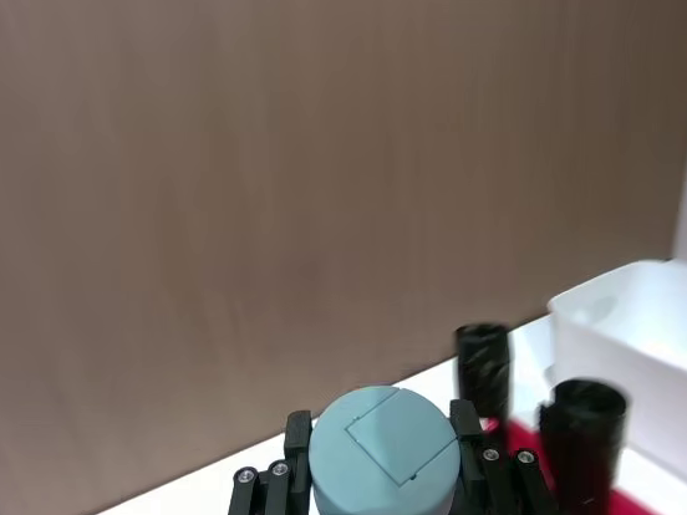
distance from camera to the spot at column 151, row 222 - 16.6 inches
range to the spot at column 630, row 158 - 27.8 inches
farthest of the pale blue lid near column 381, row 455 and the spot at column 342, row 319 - The spot at column 342, row 319
